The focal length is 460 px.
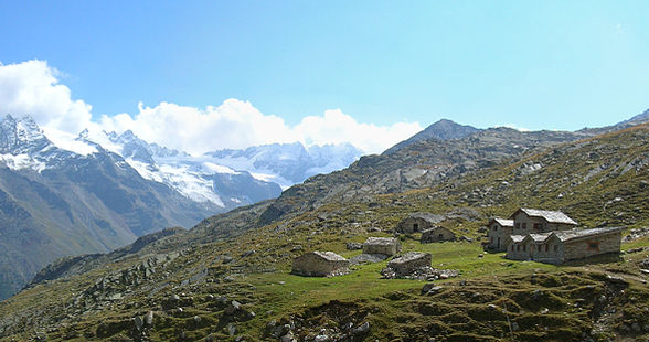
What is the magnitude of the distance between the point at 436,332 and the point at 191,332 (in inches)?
760

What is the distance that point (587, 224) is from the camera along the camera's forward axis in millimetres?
75384

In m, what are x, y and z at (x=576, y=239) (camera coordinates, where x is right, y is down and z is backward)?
(24.02, 6.69, -46.22)

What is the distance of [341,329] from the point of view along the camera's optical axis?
33.0m

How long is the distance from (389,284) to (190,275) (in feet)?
150

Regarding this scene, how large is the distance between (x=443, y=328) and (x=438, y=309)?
230cm

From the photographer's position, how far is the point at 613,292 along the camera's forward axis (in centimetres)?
3090

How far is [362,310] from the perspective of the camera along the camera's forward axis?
3400 cm

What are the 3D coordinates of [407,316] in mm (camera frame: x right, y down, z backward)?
(5689, 10077, -32311)

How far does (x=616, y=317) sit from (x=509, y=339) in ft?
21.2

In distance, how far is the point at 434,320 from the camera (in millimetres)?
31110

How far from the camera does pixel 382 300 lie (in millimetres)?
35540

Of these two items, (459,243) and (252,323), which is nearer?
(252,323)

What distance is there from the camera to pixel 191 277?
232 feet

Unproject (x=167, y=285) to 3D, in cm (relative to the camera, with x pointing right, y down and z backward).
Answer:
(-2540, 1845, -7258)

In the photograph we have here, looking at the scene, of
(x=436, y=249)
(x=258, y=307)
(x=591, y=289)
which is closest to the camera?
(x=591, y=289)

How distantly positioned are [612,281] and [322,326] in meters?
19.7

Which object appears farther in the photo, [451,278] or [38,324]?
[38,324]

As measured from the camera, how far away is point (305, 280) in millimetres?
48181

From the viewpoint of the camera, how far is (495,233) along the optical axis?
6685 cm

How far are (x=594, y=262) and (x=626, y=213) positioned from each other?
40037mm

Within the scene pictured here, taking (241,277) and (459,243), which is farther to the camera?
(459,243)

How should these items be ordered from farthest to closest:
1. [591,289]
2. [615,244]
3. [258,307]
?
[615,244], [258,307], [591,289]
